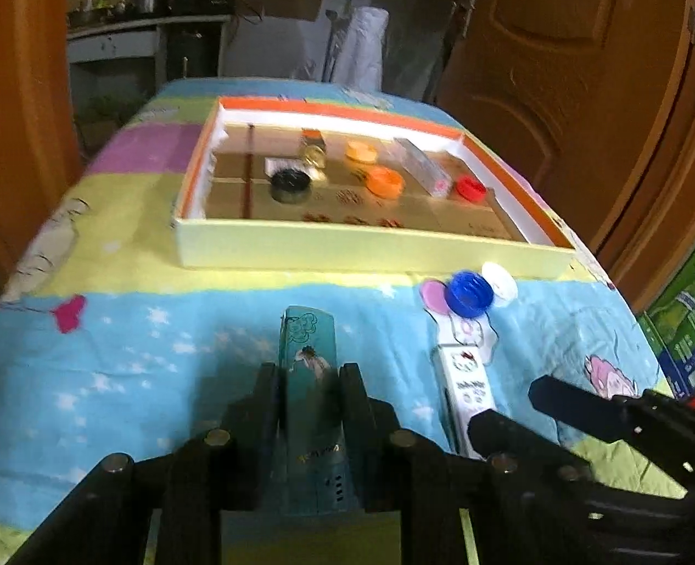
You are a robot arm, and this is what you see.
Query: Camera distance of the surface at (310, 338)?
Result: The camera depth at the surface at (310, 338) is 12.7 cm.
Query: Can you measure the surface at (554, 110) to the surface at (280, 545)?
Result: distance from the surface at (554, 110) to the surface at (280, 545) is roughly 86.7 cm
Query: In this picture, how far from the camera is the surface at (280, 545)?
Result: In camera coordinates, the surface at (280, 545) has a depth of 9.2 cm.
Query: Where along the depth axis is the surface at (392, 202), counting from the camera?
Result: The camera depth at the surface at (392, 202) is 26.3 cm.
Query: Could you estimate how far the surface at (247, 339) is from the camera?
Result: Relative to the camera, the surface at (247, 339) sits at a depth of 15.1 cm.
Query: From the camera, how far is the surface at (167, 451)?
Result: Relative to the camera, the surface at (167, 451) sits at a depth of 10.4 cm.
